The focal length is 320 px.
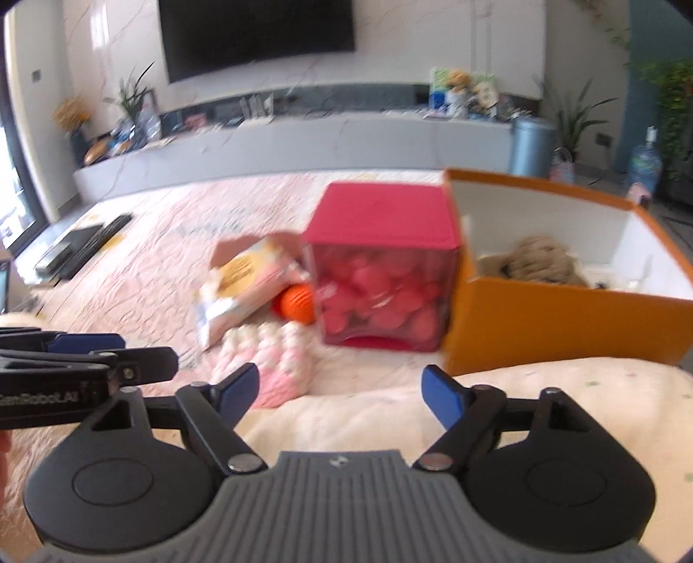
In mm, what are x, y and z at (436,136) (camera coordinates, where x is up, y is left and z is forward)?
(843, -522, 1573)

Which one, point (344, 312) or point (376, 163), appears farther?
point (376, 163)

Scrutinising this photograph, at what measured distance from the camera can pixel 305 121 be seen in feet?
5.209

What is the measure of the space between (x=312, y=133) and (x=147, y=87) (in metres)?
1.276

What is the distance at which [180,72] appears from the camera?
149.2cm

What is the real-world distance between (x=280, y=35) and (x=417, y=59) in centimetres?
79.1

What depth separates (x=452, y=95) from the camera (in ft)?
4.949

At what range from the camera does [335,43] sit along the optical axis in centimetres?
138.9

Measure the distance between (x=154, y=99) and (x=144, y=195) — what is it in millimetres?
1637

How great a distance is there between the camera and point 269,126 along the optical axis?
1610 mm

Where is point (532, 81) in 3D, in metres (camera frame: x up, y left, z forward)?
(1.295, -1.181, 1.423)

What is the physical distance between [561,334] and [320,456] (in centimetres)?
21.3

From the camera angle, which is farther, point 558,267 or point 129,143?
point 129,143

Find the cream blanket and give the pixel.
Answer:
(612,406)

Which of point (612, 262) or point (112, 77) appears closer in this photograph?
point (612, 262)

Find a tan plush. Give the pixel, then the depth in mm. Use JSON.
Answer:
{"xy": [542, 260], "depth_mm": 253}

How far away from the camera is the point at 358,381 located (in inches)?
10.89

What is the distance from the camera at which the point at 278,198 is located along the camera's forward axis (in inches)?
22.41

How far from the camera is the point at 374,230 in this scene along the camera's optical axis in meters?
0.238

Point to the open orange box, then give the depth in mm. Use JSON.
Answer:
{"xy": [559, 325], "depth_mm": 190}
